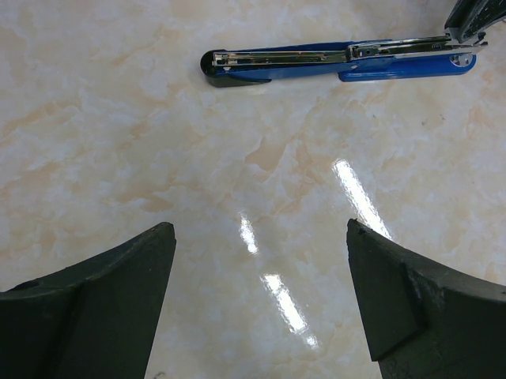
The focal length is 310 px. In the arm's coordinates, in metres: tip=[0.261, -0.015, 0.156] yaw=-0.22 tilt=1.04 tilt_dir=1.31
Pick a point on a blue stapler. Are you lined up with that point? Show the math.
Blue stapler: pixel (448, 54)
Spot straight below the gripper: (249, 235)
Error right in the picture ~ 0.199 m
Error up in the picture ~ 0.180 m
Picture right, in the arm's axes = (cos(yaw), sin(yaw)) = (cos(-0.22), sin(-0.22)) = (0.976, -0.218)
Picture up, in the arm's axes = (-sin(yaw), cos(yaw)) = (0.218, 0.976)
Move = error right * picture right + error up * picture up = 0.199 * (0.976, -0.218) + 0.180 * (0.218, 0.976) = (0.233, 0.132) m
Goal = tip + move = (0.261, -0.015) + (0.233, 0.132) = (0.494, 0.117) m
Length of the move = sqrt(0.233**2 + 0.132**2) = 0.268 m
Lined up (within 0.02 m)? 0.268 >= 0.02, so no
